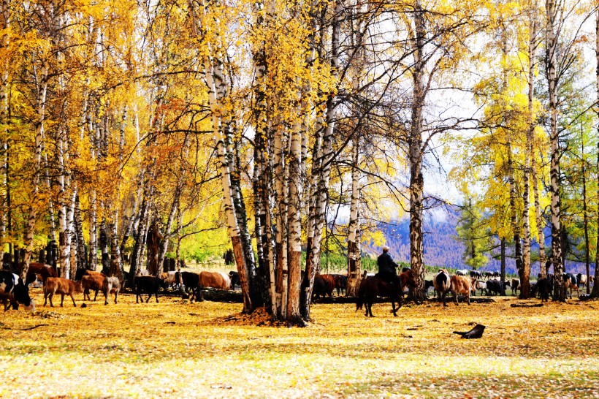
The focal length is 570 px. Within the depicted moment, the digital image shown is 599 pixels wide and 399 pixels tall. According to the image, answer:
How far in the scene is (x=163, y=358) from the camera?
851 centimetres

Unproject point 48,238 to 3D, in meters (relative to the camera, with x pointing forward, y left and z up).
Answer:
(30.77, 13.66, -2.13)

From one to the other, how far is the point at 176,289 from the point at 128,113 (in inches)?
410

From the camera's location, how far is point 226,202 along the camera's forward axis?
13.7 metres

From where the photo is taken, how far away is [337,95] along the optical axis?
13242mm

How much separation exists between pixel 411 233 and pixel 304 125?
8.99m

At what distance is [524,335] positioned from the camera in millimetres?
12430

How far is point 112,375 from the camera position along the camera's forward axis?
281 inches

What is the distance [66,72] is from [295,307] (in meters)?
11.6

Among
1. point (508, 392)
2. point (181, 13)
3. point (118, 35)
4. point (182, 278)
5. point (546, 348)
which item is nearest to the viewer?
point (508, 392)

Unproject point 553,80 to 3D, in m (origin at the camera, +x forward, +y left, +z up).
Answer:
(22.64, -10.17, 4.78)

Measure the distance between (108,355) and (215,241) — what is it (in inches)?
1288

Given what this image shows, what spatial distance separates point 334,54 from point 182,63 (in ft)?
13.2

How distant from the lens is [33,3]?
17.8 metres

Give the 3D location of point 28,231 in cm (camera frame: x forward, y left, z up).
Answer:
(1709, 821, -96)

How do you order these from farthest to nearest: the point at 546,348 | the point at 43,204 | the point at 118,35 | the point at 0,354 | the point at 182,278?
the point at 182,278 → the point at 118,35 → the point at 43,204 → the point at 546,348 → the point at 0,354

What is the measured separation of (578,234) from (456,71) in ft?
79.1

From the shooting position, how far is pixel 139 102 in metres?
30.0

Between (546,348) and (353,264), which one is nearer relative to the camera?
(546,348)

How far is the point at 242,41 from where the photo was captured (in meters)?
12.4

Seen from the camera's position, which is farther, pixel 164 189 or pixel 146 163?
pixel 164 189

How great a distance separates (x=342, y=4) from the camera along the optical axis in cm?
1320
